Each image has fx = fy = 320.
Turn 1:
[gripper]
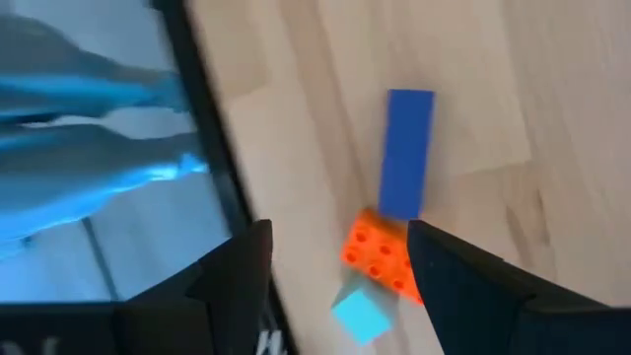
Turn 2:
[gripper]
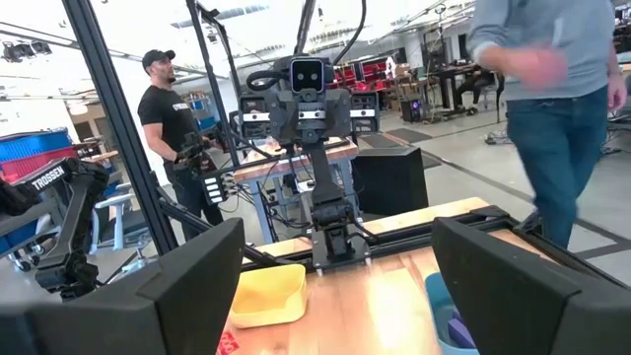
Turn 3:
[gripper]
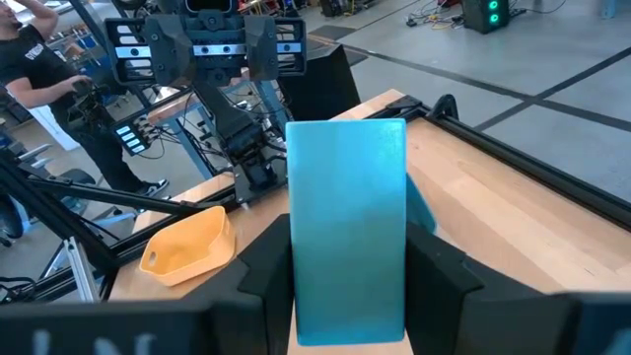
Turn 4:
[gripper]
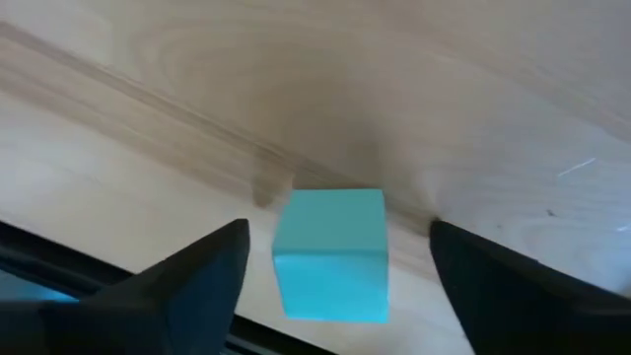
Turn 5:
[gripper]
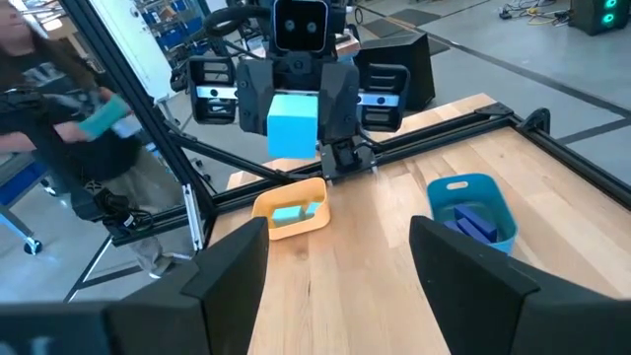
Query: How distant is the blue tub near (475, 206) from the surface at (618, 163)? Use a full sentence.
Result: The estimated distance from the blue tub near (475, 206) to the surface at (618, 163) is 1628 mm.
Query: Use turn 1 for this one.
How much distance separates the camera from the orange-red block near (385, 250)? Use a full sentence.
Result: Looking through the camera, the orange-red block near (385, 250) is about 182 mm away.
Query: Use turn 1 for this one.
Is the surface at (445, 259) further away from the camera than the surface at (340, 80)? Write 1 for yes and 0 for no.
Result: 0
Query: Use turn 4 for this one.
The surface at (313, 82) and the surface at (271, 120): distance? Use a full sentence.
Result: The distance from the surface at (313, 82) to the surface at (271, 120) is 19 mm.
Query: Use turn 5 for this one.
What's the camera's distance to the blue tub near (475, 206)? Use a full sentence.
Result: The depth at the blue tub near (475, 206) is 536 mm.
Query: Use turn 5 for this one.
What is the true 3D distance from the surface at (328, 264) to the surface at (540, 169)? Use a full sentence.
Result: The surface at (540, 169) lies at a distance from the surface at (328, 264) of about 417 mm.
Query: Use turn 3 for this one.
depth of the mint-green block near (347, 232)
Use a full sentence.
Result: The mint-green block near (347, 232) sits 85 mm from the camera.
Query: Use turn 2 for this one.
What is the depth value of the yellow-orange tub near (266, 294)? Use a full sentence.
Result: The range from the camera to the yellow-orange tub near (266, 294) is 625 mm.
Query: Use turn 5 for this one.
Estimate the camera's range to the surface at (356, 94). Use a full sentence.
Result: Along the camera's viewing axis, the surface at (356, 94) is 266 mm out.
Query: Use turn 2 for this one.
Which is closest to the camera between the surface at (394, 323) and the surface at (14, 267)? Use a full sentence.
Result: The nearer to the camera, of the surface at (394, 323) and the surface at (14, 267), is the surface at (394, 323).
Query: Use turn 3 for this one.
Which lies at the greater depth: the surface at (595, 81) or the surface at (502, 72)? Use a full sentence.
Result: Measured from the camera, the farther of the surface at (595, 81) and the surface at (502, 72) is the surface at (502, 72).
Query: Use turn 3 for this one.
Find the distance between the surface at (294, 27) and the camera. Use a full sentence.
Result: The surface at (294, 27) has a depth from the camera of 341 mm.
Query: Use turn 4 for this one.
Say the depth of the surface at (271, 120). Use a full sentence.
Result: The distance from the camera to the surface at (271, 120) is 107 mm.
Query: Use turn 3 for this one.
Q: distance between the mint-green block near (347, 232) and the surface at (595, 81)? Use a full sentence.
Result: distance from the mint-green block near (347, 232) to the surface at (595, 81) is roughly 2588 mm
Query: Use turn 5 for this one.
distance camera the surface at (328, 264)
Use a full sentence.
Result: Seen from the camera, the surface at (328, 264) lies at a depth of 550 mm.
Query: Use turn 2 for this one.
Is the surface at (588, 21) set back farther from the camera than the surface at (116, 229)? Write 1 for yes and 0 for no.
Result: 0
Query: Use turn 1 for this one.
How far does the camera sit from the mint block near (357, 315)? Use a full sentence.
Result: The mint block near (357, 315) lies at roughly 189 mm from the camera.
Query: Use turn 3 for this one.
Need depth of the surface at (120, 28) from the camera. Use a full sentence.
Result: Seen from the camera, the surface at (120, 28) lies at a depth of 283 mm.
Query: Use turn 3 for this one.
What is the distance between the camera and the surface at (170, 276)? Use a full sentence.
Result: Along the camera's viewing axis, the surface at (170, 276) is 523 mm out.
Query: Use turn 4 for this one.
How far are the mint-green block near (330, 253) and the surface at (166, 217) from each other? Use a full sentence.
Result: Measured point to point, the mint-green block near (330, 253) and the surface at (166, 217) are 90 mm apart.
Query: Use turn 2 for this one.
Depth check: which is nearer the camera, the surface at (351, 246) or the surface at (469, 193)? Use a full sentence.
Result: Checking the surface at (351, 246) against the surface at (469, 193), the one with less depth is the surface at (351, 246).
